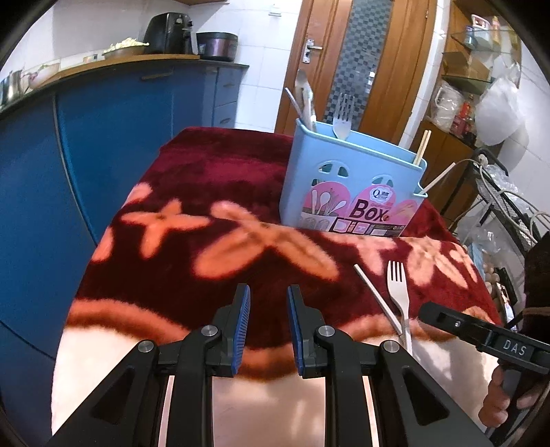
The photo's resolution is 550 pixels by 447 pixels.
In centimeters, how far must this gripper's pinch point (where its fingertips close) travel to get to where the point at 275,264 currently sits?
6.5

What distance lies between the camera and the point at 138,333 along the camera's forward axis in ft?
0.405

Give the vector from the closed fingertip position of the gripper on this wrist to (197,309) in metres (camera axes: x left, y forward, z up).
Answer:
(0.056, 0.019, -0.023)

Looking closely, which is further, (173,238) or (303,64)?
(303,64)

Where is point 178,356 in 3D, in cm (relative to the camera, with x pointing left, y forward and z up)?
(3.4, 6.4, -4.5)

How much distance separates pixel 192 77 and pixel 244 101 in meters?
0.677

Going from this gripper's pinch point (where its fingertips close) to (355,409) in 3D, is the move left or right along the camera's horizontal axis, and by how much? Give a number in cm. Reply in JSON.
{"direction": "right", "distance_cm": 2.4}

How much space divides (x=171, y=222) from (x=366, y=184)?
0.210 m

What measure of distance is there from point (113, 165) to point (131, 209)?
0.416 metres

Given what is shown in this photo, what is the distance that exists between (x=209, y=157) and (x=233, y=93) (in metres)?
1.127

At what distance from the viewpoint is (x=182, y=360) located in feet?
0.199

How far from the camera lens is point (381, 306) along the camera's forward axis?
0.176 metres

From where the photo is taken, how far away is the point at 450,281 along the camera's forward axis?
0.711ft

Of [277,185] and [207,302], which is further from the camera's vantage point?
[277,185]

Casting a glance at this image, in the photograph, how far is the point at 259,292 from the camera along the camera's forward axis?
0.171 m

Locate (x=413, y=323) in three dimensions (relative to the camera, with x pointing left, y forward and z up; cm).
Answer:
(-14.4, 16.6, -8.9)

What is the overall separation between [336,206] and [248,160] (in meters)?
0.188

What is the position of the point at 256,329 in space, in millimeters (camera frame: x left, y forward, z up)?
(10, 148, -70)

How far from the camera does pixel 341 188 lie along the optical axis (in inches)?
8.09

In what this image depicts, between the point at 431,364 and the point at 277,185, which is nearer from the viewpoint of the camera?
the point at 431,364

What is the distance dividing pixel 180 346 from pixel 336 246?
0.194 meters

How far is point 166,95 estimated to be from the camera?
21.91 inches

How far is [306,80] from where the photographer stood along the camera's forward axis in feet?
0.594

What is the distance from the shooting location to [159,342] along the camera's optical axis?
0.123 metres

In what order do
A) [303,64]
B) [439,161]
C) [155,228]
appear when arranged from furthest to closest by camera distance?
[303,64] > [439,161] > [155,228]

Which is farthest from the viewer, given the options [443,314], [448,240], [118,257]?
[448,240]

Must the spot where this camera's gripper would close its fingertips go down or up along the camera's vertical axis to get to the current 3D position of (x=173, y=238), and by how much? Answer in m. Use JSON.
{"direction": "up", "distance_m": 0.031}
